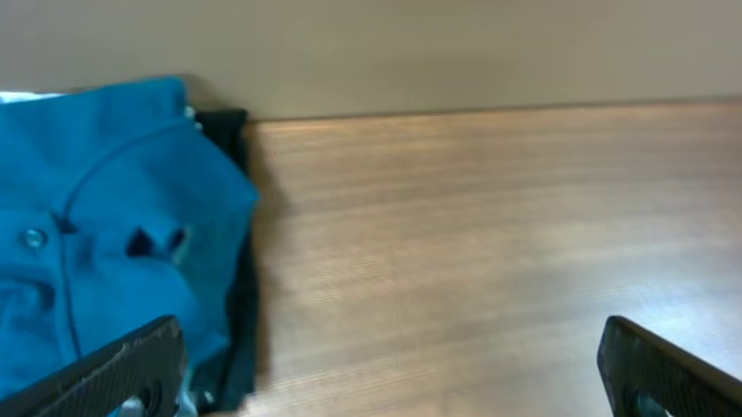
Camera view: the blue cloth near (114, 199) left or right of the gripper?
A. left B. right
A
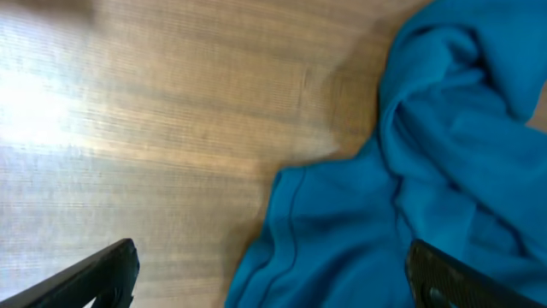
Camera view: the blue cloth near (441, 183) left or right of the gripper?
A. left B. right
B
